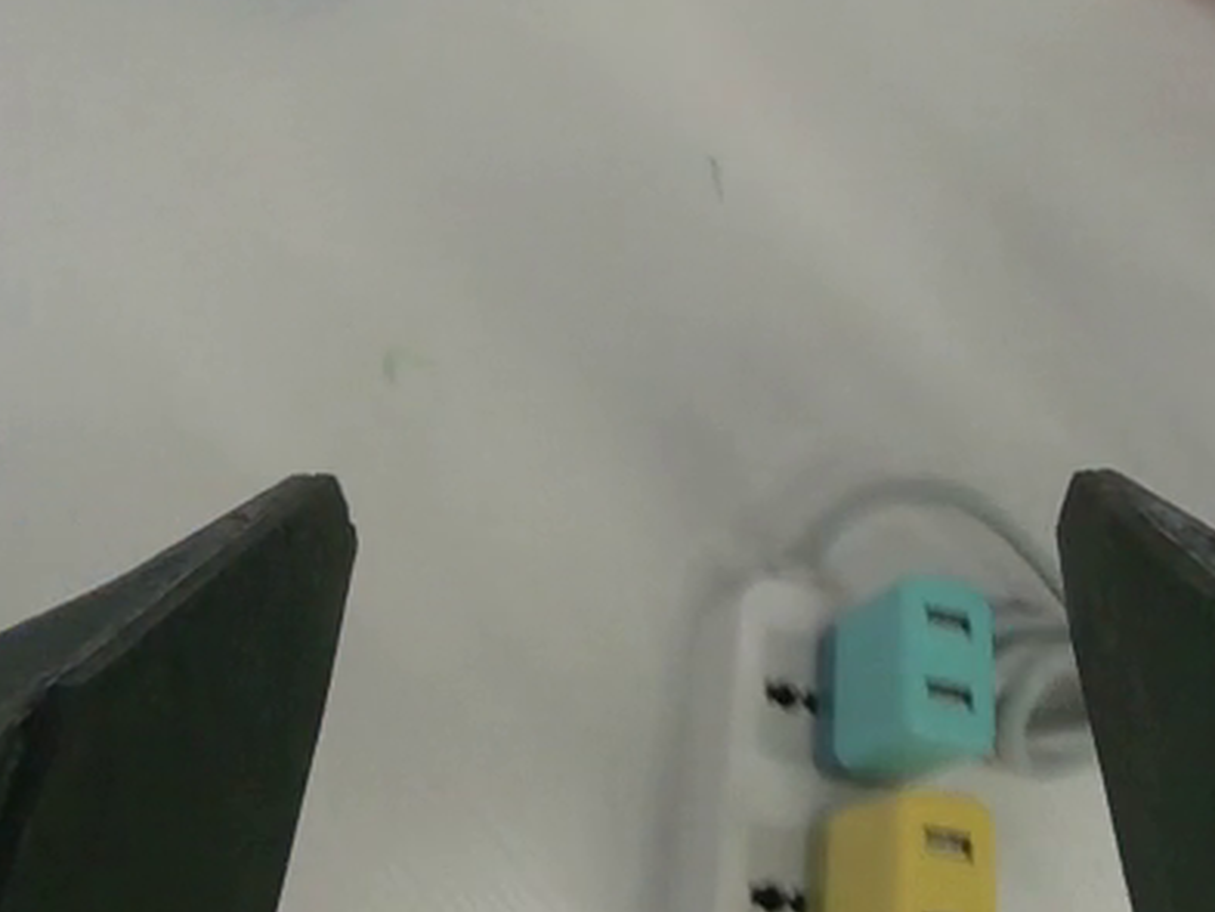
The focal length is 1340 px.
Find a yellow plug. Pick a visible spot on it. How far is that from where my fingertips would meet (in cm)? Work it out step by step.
Where the fingertips would meet: pixel (702, 500), depth ≈ 14.9 cm
Yellow plug: pixel (904, 876), depth ≈ 28.2 cm
Ahead = object depth − fingertip depth = 28.2 − 14.9 = 13.3 cm
Right of the fingertips ≈ 4.1 cm
Down from the fingertips ≈ 9.6 cm
Distance = √(ahead² + right² + down²) = √(13.3² + 4.1² + 9.6²) = 16.9 cm
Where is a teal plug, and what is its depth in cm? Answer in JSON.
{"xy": [904, 653], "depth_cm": 30.7}
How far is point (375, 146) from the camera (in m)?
0.404
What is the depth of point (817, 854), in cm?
31.7
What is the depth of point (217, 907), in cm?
10.9
